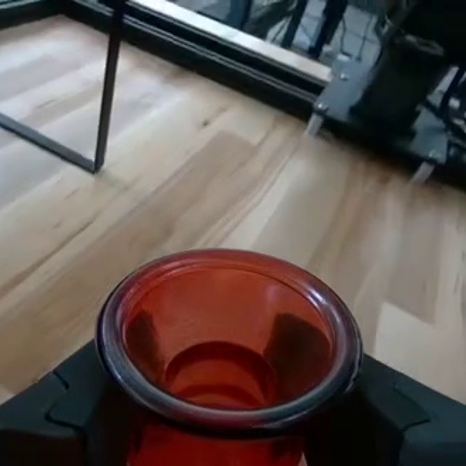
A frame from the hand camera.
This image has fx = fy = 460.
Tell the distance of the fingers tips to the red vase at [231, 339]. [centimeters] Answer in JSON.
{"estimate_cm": 1.4}
